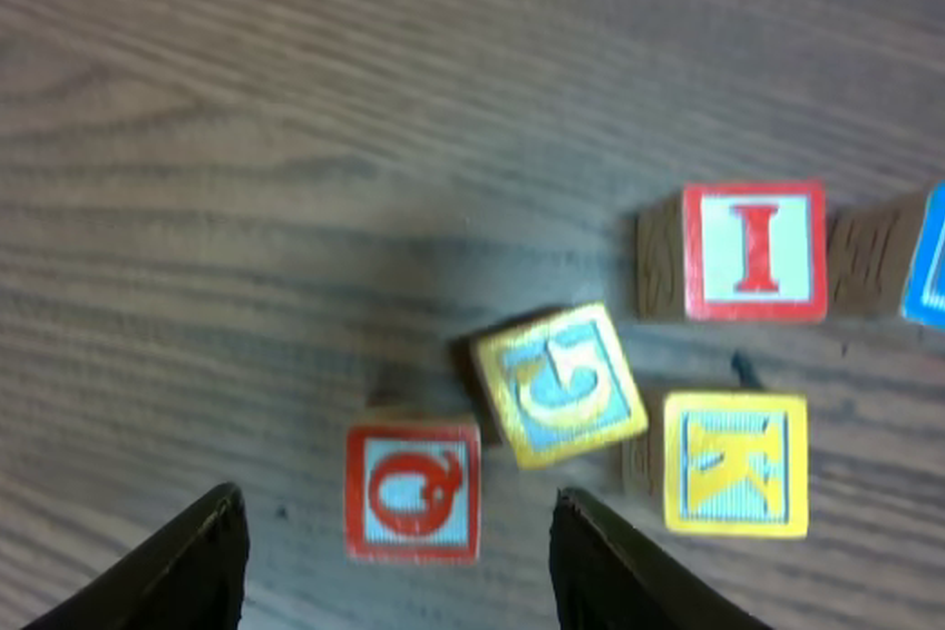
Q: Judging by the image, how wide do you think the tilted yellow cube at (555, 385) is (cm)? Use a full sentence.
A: In reality, the tilted yellow cube at (555, 385) is 3.1 cm wide.
